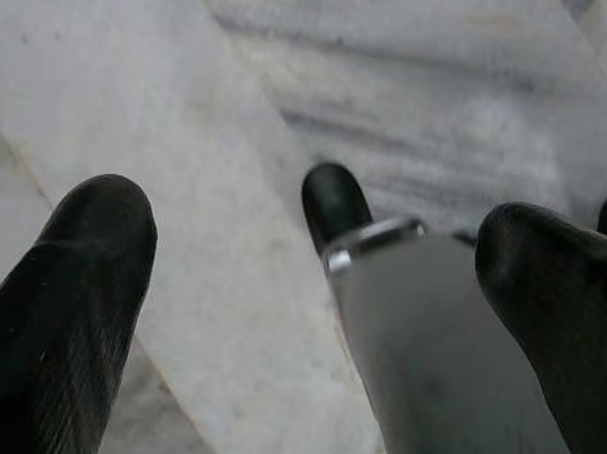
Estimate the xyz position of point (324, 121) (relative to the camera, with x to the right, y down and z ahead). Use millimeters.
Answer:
(23, -118, 613)

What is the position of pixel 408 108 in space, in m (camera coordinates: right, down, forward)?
(0.117, -0.132, 0.610)

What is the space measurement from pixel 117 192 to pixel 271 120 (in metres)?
0.53

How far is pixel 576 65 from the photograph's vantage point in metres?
0.60

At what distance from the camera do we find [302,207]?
2.039 feet

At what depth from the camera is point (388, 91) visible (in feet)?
2.00

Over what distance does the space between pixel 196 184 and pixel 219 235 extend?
0.210ft

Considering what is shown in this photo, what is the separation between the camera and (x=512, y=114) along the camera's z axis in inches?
23.95

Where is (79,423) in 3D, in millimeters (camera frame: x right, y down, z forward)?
(-28, 25, 70)

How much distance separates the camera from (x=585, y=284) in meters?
0.08

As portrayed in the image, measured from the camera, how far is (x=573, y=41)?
59.8 cm

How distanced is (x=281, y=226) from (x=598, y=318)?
1.819ft

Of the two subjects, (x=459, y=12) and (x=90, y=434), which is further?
(x=459, y=12)

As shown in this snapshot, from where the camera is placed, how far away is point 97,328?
72 millimetres

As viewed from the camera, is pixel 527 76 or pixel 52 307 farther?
pixel 527 76

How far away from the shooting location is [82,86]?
0.62 metres

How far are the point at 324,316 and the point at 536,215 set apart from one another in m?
0.55

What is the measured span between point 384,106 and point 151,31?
275 mm

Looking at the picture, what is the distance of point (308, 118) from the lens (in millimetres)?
613

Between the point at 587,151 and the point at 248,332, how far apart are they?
0.43 metres

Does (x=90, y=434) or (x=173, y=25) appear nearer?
(x=90, y=434)
